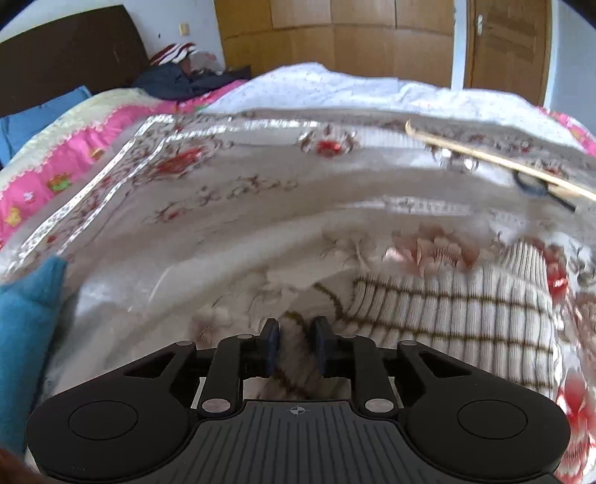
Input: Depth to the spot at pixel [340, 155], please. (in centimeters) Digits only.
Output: 40.8
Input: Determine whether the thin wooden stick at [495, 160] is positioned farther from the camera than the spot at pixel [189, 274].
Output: yes
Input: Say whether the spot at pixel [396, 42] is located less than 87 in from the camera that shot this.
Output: yes
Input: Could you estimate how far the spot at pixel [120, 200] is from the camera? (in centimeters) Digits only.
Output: 38.0
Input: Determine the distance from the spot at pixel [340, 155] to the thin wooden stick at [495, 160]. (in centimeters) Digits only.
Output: 27.6
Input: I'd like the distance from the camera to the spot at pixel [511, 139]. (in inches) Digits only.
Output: 16.6
